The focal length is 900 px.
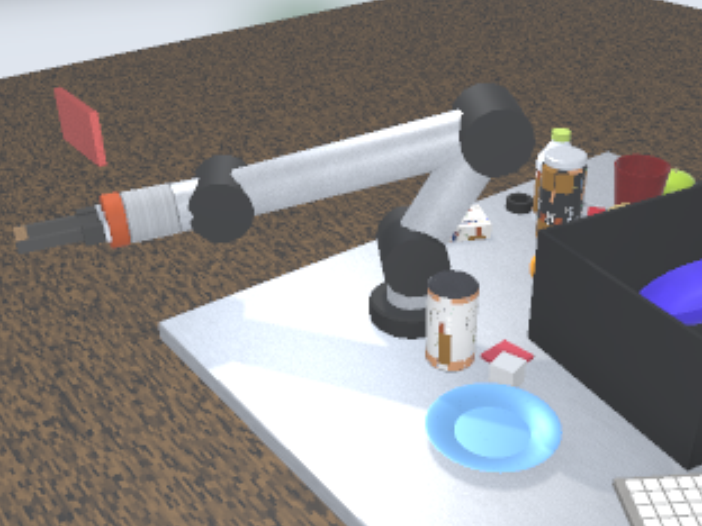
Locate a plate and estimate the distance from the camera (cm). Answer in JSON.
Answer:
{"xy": [493, 428], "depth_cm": 107.3}

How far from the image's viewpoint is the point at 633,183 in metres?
1.44

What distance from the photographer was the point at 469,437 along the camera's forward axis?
1060mm

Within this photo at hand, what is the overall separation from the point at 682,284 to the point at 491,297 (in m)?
0.27

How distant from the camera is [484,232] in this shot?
148.2 centimetres

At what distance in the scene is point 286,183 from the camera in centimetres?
120.9

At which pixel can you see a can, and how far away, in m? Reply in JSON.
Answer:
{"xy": [451, 320], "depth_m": 1.131}

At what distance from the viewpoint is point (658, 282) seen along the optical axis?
1193 mm

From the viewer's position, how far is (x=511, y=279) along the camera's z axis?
137.5 cm

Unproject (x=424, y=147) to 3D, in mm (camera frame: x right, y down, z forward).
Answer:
(94, -148, 1148)

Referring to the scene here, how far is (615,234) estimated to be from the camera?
3.994 feet

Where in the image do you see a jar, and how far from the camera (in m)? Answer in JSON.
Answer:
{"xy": [561, 187], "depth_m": 1.399}

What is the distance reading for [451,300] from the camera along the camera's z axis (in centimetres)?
111.6

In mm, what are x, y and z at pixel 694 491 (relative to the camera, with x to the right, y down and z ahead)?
(370, 246, 957)
